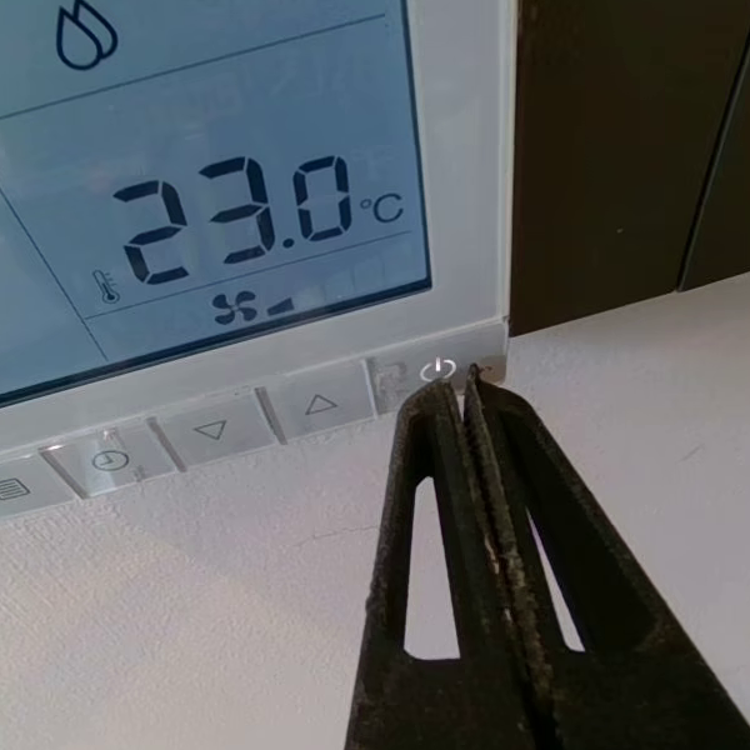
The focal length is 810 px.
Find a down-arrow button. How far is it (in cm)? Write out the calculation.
Pixel: (210, 431)
Edge pixels: (171, 445), (266, 415)
Size in pixels = √((266 − 171)² + (445 − 415)²) = 100 px
True size ≈ 1.4 cm
Depth = focal length × true size ÷ size in pixels = 810 × 1.4 ÷ 100 = 11.3 cm
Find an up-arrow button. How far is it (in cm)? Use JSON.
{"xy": [320, 405], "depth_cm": 11.5}
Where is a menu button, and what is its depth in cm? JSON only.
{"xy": [6, 489], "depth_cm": 11.5}
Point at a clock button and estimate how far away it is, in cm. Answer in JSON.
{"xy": [110, 460], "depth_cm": 11.5}
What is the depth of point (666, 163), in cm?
10.6
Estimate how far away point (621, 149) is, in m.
0.102
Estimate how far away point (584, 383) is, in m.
0.168
